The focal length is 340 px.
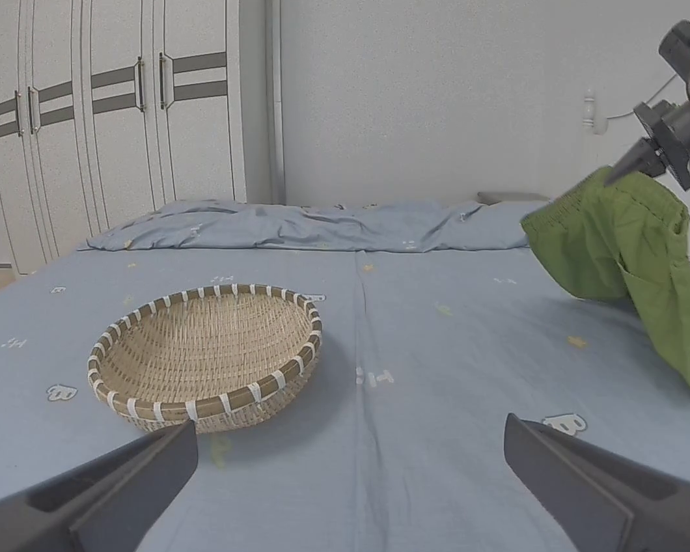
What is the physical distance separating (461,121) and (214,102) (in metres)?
1.313

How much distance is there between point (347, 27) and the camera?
1.557 m

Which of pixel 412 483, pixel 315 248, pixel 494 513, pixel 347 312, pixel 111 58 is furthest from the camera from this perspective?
pixel 111 58

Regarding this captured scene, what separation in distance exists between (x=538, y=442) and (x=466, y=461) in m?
0.263

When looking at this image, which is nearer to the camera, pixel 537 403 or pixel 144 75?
pixel 537 403

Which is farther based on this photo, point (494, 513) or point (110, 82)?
point (110, 82)

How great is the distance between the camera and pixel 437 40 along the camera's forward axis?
5.181 feet

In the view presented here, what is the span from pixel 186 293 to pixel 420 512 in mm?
413

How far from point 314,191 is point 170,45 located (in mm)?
1055

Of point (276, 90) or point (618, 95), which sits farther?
point (276, 90)

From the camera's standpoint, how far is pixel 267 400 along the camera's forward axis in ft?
0.944

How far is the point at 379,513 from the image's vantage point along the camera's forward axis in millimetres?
247

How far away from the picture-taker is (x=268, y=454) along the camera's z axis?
30.4 cm

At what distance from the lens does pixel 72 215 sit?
55.04 inches

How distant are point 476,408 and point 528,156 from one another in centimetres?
195.2

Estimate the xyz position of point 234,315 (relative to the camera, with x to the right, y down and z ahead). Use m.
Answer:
(-0.170, 0.061, 0.505)

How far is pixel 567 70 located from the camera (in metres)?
1.357

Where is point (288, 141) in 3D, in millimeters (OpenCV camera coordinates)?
(-321, -748, 1792)

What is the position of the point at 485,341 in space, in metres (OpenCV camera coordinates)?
(0.210, 0.099, 0.481)

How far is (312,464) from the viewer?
0.295 metres

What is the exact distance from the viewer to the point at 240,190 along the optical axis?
1389 mm

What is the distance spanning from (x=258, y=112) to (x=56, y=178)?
1070 mm

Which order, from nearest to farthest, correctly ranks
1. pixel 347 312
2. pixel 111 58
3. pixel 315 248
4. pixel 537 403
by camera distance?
pixel 537 403 < pixel 347 312 < pixel 315 248 < pixel 111 58
